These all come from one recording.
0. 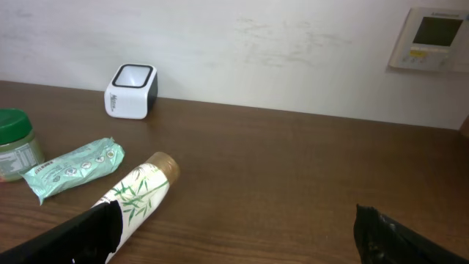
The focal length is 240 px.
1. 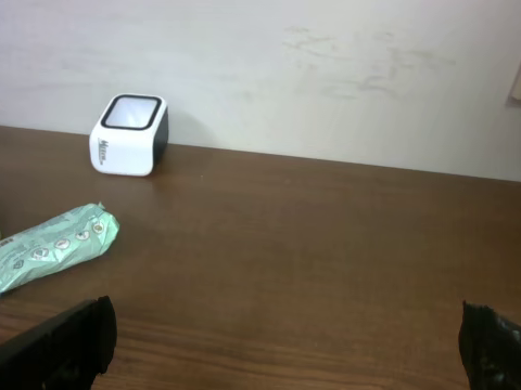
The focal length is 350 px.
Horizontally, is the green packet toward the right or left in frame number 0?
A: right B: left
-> B
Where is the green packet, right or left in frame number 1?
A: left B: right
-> A
